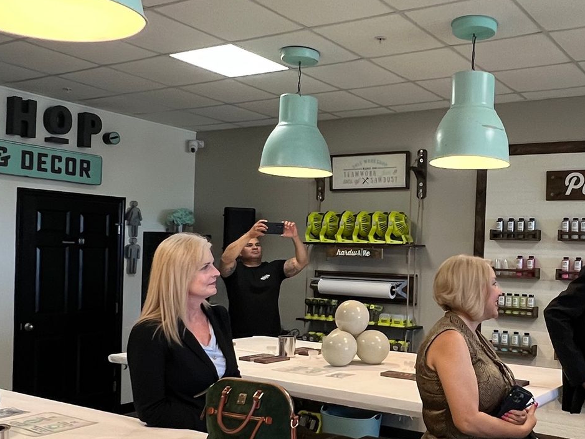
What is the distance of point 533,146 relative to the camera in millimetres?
5265

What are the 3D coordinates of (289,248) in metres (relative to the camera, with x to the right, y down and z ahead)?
(0.00, 0.32, 6.92)

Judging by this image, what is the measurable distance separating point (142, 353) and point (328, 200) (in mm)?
4461

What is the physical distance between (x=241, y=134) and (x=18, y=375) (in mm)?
3217

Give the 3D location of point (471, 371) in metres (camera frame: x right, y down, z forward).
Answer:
(0.57, 0.49, 1.98)

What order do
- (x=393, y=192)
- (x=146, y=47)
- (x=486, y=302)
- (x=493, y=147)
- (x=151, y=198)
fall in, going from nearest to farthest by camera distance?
(x=486, y=302) → (x=493, y=147) → (x=146, y=47) → (x=393, y=192) → (x=151, y=198)

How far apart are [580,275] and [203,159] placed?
5414mm

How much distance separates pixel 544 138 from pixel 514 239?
2.93 feet

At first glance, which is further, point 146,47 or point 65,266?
point 65,266

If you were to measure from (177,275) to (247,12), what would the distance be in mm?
1990

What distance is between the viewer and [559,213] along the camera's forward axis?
512cm

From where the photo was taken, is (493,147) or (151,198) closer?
(493,147)

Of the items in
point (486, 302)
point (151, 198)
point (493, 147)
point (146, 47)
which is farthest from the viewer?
point (151, 198)

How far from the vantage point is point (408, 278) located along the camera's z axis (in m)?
5.94

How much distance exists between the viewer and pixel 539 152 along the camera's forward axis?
5.24 meters

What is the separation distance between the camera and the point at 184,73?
5274 millimetres

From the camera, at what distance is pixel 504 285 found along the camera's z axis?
5.42 metres

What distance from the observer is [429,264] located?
5.87 m

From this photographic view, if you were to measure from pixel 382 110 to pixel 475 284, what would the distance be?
167 inches

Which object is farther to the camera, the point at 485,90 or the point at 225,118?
the point at 225,118

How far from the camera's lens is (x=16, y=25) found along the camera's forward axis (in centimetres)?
177

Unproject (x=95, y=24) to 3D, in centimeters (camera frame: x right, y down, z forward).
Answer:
(-47, -48, 176)

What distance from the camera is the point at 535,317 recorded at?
17.1ft
